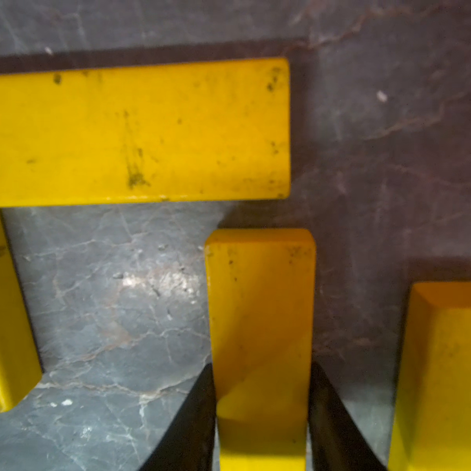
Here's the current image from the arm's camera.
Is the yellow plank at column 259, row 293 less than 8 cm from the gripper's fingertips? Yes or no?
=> Yes
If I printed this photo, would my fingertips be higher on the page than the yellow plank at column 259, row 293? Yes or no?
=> No
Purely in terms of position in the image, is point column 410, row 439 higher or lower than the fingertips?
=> Lower
